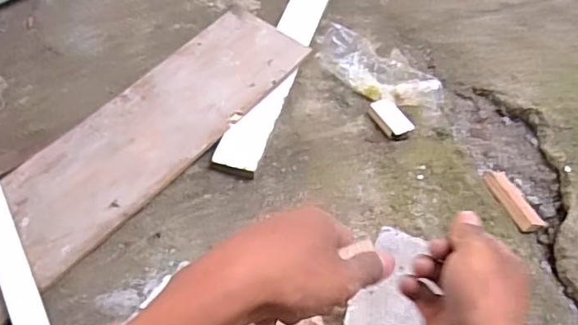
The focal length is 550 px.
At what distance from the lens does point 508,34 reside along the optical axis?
103.7 cm

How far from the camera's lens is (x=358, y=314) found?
1.971 ft

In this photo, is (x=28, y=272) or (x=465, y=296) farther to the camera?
(x=28, y=272)

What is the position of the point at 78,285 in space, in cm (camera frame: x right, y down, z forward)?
(-26.9, 15.7, 68.6)

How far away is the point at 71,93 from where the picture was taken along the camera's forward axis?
0.905 m

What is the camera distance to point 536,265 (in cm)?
75.3

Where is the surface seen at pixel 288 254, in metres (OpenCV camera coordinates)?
(-0.001, 0.049, 0.289)

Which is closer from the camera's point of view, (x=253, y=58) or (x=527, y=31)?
(x=253, y=58)

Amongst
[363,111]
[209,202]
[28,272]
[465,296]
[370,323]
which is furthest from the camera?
[363,111]

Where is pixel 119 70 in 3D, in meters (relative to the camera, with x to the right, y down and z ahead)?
(-0.293, -0.157, 0.950)

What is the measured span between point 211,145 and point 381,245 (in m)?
0.305

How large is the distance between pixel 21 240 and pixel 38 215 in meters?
0.042

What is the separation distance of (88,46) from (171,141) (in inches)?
12.00

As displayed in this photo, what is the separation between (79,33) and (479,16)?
2.443 feet

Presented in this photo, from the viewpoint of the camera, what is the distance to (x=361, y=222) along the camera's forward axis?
761mm

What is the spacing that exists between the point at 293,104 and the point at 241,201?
0.205 metres

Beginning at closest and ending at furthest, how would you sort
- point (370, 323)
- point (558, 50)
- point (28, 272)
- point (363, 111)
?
point (370, 323) → point (28, 272) → point (363, 111) → point (558, 50)

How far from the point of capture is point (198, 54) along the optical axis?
91.1 centimetres

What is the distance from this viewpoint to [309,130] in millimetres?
870

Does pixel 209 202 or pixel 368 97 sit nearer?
pixel 209 202

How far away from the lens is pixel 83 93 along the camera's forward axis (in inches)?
35.57

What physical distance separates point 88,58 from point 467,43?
2.229 feet

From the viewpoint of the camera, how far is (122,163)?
31.00 inches
